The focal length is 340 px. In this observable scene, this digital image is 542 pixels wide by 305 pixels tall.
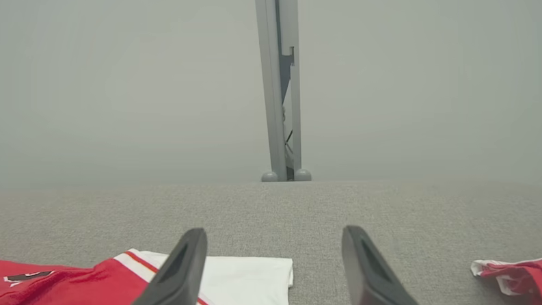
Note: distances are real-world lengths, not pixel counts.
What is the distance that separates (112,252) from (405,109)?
60.5 cm

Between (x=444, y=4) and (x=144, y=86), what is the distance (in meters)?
0.59

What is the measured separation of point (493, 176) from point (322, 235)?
590 millimetres

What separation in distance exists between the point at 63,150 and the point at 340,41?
66.1cm

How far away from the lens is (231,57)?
2.283ft

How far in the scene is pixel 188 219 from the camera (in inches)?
15.56

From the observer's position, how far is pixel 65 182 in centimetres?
83.0

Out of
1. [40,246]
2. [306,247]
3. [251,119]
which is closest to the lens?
[306,247]

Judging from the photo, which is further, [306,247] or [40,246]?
[40,246]

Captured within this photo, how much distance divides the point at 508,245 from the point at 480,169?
19.00 inches

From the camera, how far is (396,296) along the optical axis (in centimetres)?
7.5

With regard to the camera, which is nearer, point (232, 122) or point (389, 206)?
point (389, 206)

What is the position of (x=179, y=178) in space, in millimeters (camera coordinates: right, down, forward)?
(-220, 62, 809)

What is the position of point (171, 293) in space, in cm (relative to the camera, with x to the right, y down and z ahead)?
(-2.3, 3.2, 7.4)

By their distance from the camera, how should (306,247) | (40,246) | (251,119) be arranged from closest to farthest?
1. (306,247)
2. (40,246)
3. (251,119)

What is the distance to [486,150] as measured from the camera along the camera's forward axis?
726mm

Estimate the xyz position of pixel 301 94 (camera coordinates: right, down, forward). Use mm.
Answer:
(61, -116, 721)

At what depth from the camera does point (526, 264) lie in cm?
22.3

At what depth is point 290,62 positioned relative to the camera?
0.70 meters

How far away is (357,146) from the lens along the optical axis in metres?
0.75

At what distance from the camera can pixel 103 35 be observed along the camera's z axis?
2.269 feet

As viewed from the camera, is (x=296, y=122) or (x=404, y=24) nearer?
(x=404, y=24)

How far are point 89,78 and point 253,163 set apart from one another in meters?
0.38
